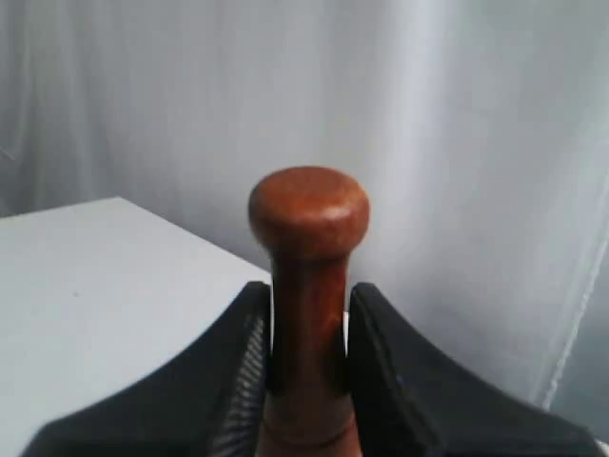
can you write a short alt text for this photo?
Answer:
a black gripper holds a reddish-brown pestle upright in front of a white surface and a grey backdrop.
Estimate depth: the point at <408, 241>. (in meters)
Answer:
0.564 m
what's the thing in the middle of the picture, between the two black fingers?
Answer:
a reddish-brown pestle
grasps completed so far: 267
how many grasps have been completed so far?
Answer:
267 grasps
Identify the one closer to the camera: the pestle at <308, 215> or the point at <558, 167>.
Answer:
the pestle at <308, 215>
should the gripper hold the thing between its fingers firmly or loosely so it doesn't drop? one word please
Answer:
firmly
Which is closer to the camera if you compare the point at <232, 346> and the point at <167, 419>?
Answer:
the point at <167, 419>
